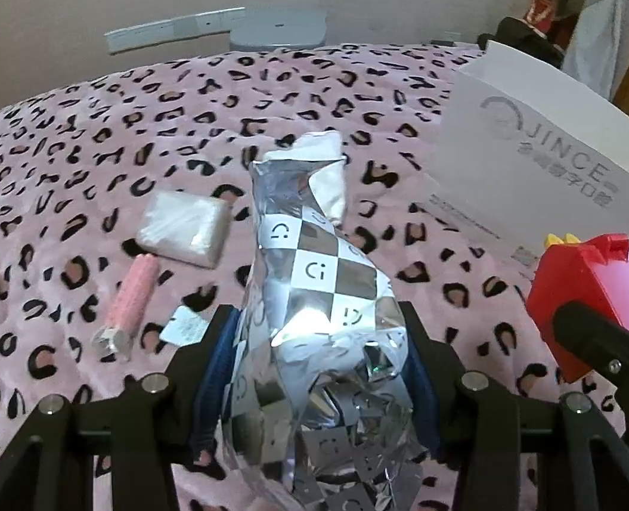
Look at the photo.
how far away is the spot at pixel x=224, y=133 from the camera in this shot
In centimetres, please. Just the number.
44.8
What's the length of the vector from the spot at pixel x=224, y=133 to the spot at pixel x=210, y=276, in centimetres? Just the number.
21.1
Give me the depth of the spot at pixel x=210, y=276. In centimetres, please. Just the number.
33.6
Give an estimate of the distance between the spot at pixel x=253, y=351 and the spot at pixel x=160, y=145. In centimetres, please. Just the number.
41.4
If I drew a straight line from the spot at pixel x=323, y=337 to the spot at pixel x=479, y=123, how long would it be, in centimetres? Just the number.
26.3
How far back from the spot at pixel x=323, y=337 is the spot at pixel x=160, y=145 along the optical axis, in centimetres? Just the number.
33.7
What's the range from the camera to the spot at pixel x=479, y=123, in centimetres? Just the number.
27.3
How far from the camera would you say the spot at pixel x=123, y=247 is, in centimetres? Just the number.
34.4
